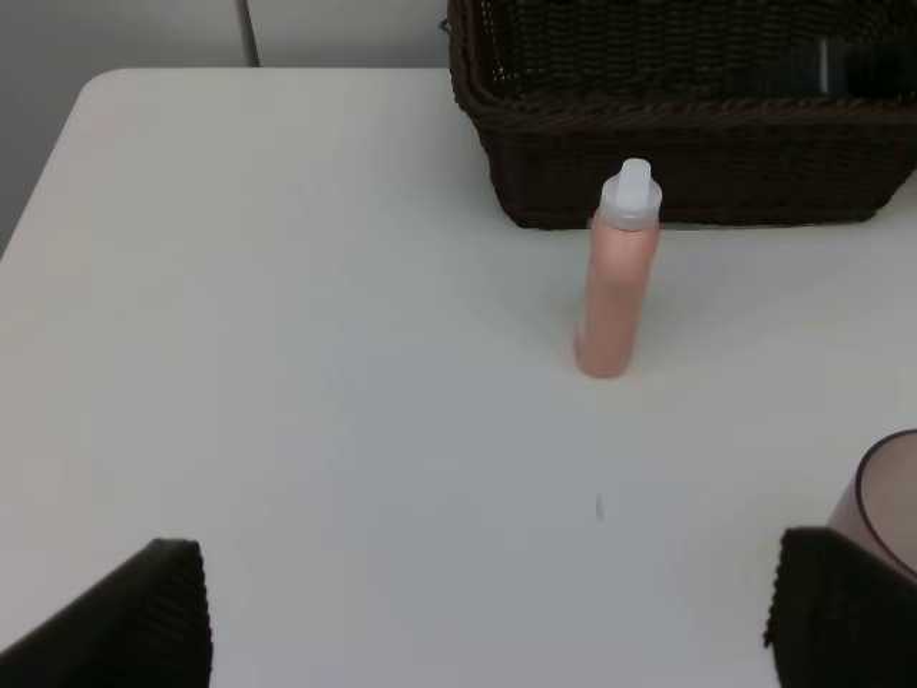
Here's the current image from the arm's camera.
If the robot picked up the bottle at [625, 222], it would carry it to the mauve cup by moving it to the right in the frame.
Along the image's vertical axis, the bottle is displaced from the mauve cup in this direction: up.
